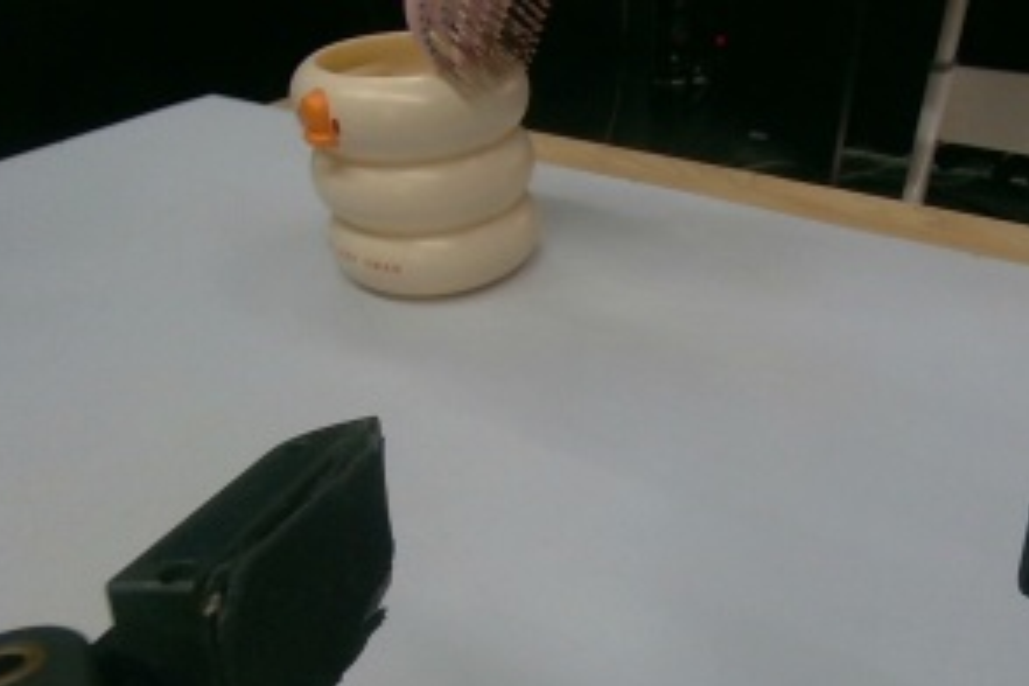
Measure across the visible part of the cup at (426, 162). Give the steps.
Actual size ≈ 9.6 cm
Edge pixels: (313, 174), (532, 152)
Size in the image = √((532 - 313)² + (174 - 152)²) = 220 px
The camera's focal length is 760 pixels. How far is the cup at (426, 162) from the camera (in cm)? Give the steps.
Distance from the camera = focal length × actual size / size in the image = 760 × 9.6 / 220 = 33.2 cm
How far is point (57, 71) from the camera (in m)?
1.080
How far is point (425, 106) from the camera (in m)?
0.304
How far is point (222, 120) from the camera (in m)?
0.572
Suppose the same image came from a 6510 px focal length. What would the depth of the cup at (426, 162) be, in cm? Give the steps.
Distance from the camera = focal length × actual size / size in the image = 6510 × 9.6 / 220 = 284.1 cm
